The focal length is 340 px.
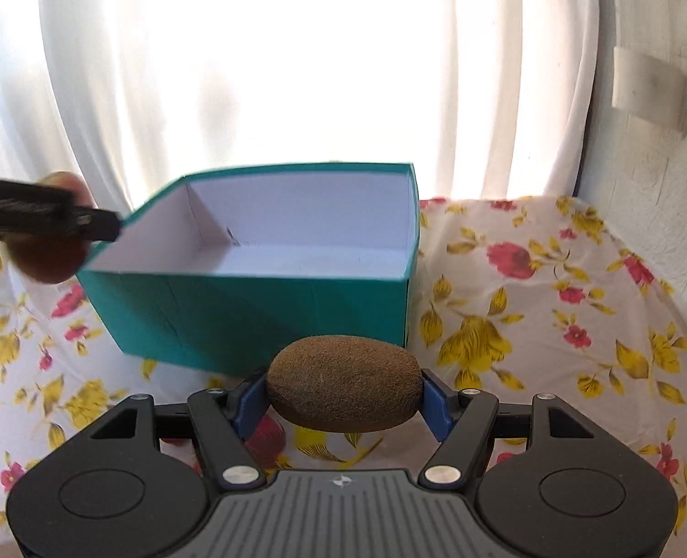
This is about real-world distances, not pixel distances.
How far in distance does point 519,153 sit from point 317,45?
337mm

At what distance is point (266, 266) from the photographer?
0.40m

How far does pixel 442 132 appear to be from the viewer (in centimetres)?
43.5

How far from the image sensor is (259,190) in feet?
1.27

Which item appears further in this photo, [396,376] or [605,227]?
[605,227]

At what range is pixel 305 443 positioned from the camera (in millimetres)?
219

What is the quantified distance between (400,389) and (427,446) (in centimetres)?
12.9

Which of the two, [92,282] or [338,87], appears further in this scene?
[338,87]

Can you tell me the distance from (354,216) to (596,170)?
1.374ft

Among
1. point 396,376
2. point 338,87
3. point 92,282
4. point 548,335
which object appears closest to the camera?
point 396,376

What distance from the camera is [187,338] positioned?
250 mm

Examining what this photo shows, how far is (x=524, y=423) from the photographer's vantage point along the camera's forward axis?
79mm

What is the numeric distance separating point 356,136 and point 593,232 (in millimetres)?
381

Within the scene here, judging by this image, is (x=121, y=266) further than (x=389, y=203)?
No

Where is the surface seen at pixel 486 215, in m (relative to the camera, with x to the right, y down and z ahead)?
(0.207, -0.093, 0.462)

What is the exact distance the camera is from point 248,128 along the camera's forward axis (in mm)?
438

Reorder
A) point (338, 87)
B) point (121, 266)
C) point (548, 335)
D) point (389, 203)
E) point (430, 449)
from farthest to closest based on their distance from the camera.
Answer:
point (338, 87)
point (389, 203)
point (121, 266)
point (548, 335)
point (430, 449)

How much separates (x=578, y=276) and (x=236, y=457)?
41.4 centimetres

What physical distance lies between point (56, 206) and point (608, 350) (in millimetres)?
417

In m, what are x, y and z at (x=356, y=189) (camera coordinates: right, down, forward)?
(0.015, -0.097, 0.364)

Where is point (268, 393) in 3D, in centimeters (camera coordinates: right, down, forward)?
(-2.7, 4.1, 11.6)

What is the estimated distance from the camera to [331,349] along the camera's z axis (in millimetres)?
118

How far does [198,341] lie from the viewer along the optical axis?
247mm
